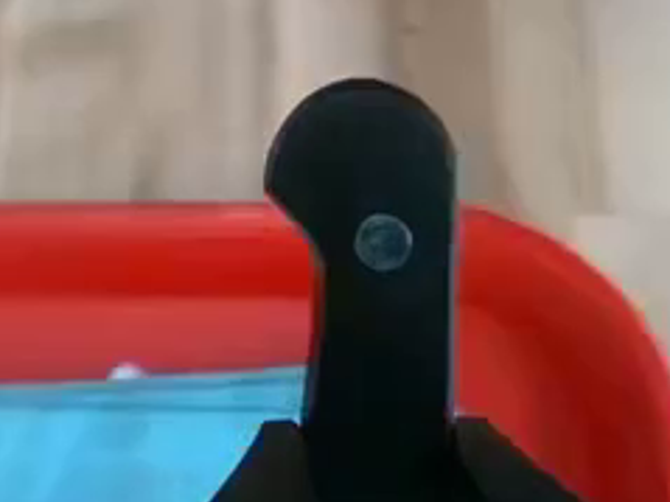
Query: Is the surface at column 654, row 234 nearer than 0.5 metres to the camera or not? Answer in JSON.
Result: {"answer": true}
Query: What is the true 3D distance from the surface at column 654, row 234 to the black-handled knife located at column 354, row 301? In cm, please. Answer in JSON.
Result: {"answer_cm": 20}
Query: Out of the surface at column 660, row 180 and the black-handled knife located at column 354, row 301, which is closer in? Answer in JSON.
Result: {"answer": "black-handled knife located at column 354, row 301"}
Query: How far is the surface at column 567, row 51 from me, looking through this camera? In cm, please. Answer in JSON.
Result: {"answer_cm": 29}
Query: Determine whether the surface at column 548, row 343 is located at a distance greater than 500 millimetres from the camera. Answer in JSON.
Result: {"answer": false}
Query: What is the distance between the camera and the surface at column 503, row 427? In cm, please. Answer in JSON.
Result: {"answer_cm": 25}
